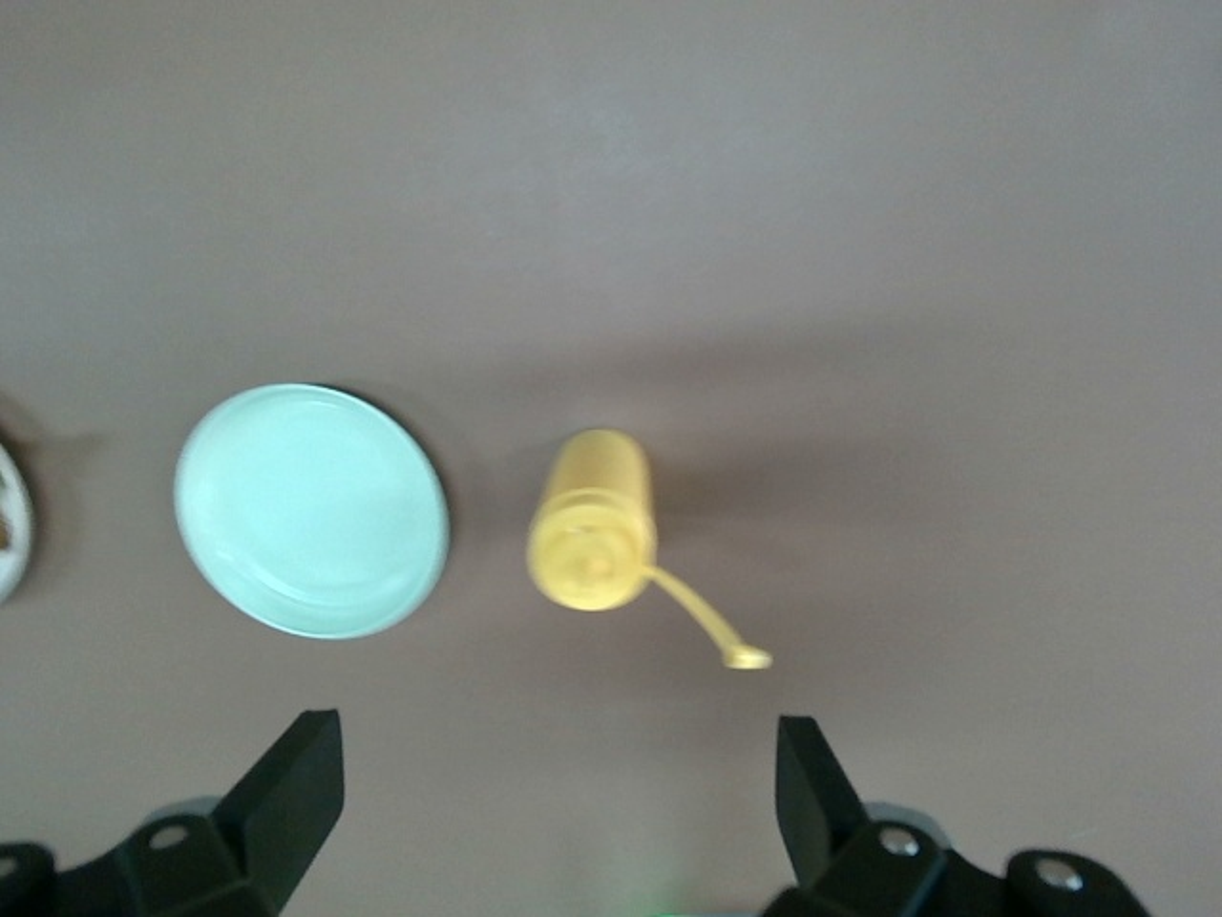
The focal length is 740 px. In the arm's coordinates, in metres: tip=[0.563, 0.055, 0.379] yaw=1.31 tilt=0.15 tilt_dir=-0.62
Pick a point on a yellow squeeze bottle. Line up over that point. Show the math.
Yellow squeeze bottle: at (592, 549)
Going straight down, the gripper lands at: (623, 407)
Gap right in the image ≈ -0.011 m
Gap up in the image ≈ -0.041 m
Image right, in the arm's axes = (cos(yaw), sin(yaw)) = (cos(1.31), sin(1.31)) = (0.258, 0.966)
Image up, in the arm's axes = (-sin(yaw), cos(yaw)) = (-0.966, 0.258)
Move = gap right × image right + gap up × image up = -0.011 × (0.258, 0.966) + (-0.041) × (-0.966, 0.258) = (0.037, -0.021) m
Goal = tip + move = (0.563, 0.055) + (0.037, -0.021) = (0.600, 0.034) m
Distance to move = √(0.037² + (-0.021)²) = 0.043 m
Lined up to begin with (within 0.02 m)? 0.043 ≥ 0.02, so no
